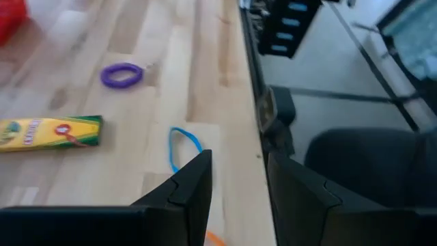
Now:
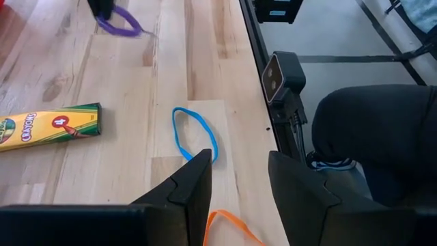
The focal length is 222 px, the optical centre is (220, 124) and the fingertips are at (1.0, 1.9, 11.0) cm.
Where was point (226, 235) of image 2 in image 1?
out of view
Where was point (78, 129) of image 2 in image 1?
[78, 138]
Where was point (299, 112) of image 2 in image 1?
[288, 143]
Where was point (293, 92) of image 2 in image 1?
[284, 124]
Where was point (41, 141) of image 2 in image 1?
[42, 146]
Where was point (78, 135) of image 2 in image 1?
[78, 144]
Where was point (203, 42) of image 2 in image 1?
[206, 69]
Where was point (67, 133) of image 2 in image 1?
[67, 141]
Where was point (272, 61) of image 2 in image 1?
[267, 94]
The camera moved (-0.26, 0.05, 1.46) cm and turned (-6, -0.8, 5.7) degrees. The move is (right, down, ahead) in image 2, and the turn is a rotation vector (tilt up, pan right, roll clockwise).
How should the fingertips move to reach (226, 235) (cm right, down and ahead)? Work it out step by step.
Same point in image 1: out of view, so can't triangulate
Estimated depth ≈ 19.4 cm
Right of the camera = (x - centre x) · depth / focal length = (226 - 220) · 19.4 / 222 = 0.5 cm
Down from the camera = (y - centre y) · depth / focal length = (235 - 124) · 19.4 / 222 = 9.7 cm
From the fingertips = (right, down, depth) - fingertips = (0.5, 9.7, 19.4) - (1.0, 1.9, 11.0) = (-0.5, 7.8, 8.4) cm
Between the fingers? no
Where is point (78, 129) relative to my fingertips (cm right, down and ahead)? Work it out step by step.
Same point in image 1: (78, 138)
Lens distortion: small
Corrected for the turn = (78, 138) rotated by (6, 0.8, -5.7) degrees = (84, 128)
Disparity in x = 84 - 78 = 6 px, too small to triangulate
Estimated depth ≈ 21.9 cm
Right of the camera ≈ -14.2 cm
Down from the camera ≈ 0.5 cm
From the fingertips = (right, down, depth) - fingertips = (-14.2, 0.5, 21.9) - (1.0, 1.9, 11.0) = (-15.2, -1.4, 10.9) cm
Between the fingers? no
